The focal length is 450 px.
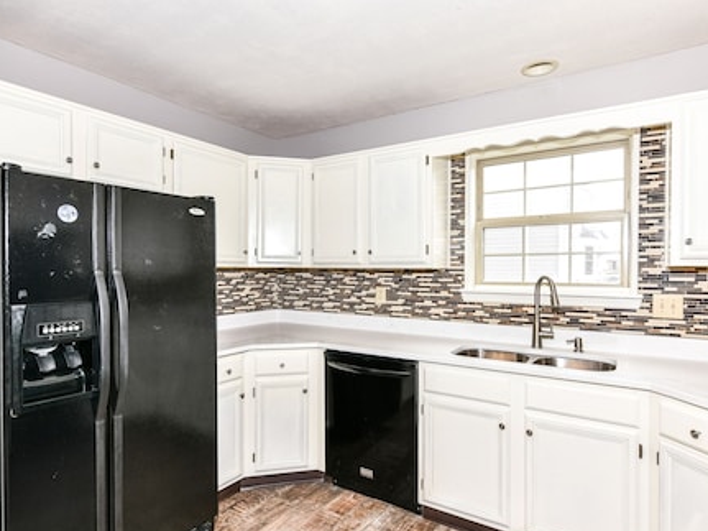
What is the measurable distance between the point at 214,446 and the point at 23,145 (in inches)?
64.3

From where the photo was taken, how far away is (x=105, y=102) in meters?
2.63

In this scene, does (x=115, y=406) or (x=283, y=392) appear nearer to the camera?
(x=115, y=406)

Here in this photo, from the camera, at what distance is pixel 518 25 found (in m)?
2.06

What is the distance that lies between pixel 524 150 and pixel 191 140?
6.63 ft

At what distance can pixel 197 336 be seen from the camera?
2.14 metres

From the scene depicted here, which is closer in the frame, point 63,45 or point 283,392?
point 63,45

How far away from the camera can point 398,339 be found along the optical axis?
9.46 ft

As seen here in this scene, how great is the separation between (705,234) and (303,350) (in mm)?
2140

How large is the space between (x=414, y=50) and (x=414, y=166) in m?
0.73

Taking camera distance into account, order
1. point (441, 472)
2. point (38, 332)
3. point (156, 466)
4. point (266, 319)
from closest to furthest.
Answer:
point (38, 332)
point (156, 466)
point (441, 472)
point (266, 319)

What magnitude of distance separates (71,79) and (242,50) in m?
0.99

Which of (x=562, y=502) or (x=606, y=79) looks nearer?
(x=562, y=502)

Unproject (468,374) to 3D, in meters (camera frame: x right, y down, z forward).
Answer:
(0.58, 0.55, 2.27)

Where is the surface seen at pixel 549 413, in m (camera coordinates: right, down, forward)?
(0.89, 0.67, 2.05)

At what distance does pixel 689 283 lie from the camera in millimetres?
2243

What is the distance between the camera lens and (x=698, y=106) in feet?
6.61

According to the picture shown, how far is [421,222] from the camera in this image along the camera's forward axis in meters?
2.83

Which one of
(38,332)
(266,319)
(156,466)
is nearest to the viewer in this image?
(38,332)

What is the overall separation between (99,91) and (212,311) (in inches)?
58.9

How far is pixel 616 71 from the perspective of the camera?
248cm

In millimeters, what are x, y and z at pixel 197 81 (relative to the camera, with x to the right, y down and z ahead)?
(-923, -1085, 2671)

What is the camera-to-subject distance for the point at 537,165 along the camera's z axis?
2761 millimetres
